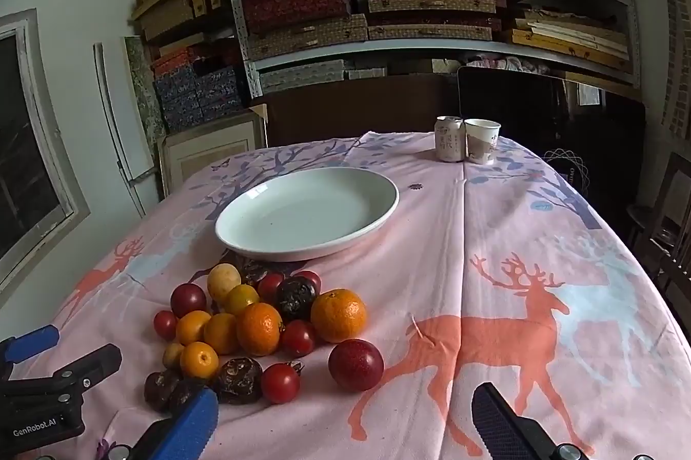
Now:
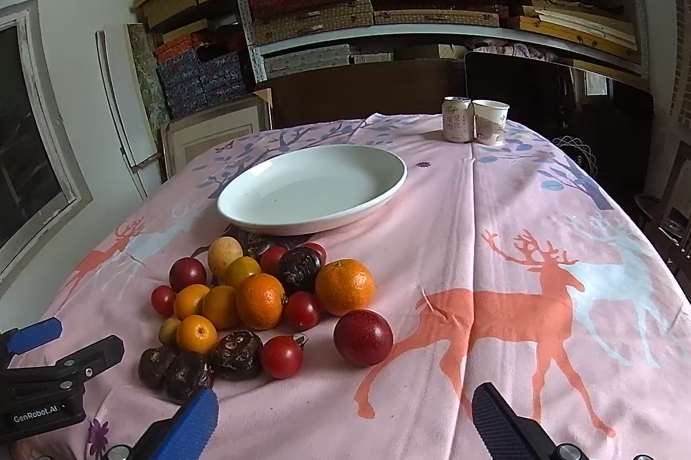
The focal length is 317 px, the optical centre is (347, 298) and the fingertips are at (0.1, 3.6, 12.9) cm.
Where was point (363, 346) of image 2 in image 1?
[355, 373]
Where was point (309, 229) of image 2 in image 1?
[304, 256]
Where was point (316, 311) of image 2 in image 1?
[311, 339]
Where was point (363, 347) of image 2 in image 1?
[356, 374]
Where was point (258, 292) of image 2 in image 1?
[257, 321]
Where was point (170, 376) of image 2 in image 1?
[175, 400]
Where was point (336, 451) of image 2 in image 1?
out of view
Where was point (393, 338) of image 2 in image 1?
[384, 364]
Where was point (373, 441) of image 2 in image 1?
out of view
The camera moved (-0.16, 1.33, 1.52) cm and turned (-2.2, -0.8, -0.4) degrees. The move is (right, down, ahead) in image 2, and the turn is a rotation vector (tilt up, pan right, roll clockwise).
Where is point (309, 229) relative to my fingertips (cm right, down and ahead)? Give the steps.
Same point in image 1: (304, 256)
Lens distortion: too large to triangulate
Depth by eye ≈ 32.4 cm
Right of the camera ≈ -3.9 cm
Down from the camera ≈ -7.3 cm
From the fingertips = (right, down, depth) - fingertips = (-3.9, -7.3, 32.4) - (0.1, 3.6, 12.9) = (-4.0, -10.9, 19.5) cm
Between the fingers? no
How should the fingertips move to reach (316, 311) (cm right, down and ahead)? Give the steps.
Same point in image 1: (311, 339)
Lens distortion: small
Corrected for the turn = (311, 339) rotated by (2.2, 0.8, 0.4) degrees = (315, 326)
Parallax in y = 326 - 311 = 15 px
Pixels from centre = 326 - 298 = 28 px
Depth = (focal length × move down - pixels from centre × move ahead) / parallax = (317 × 1.33 - 28 × 1.52) / 15 = (421.61 - 42.56) / 15 = 379.05 / 15 = 25.3 cm
Right of the camera = (x - centre x) × depth / focal length = (316 - 347) × 25.3 / 317 = -2.5 cm
Down from the camera = (y - centre y) × depth / focal length = (311 - 298) × 25.3 / 317 = 1.0 cm
From the fingertips = (right, down, depth) - fingertips = (-2.5, 1.0, 25.3) - (0.1, 3.6, 12.9) = (-2.6, -2.6, 12.4) cm
Between the fingers? no
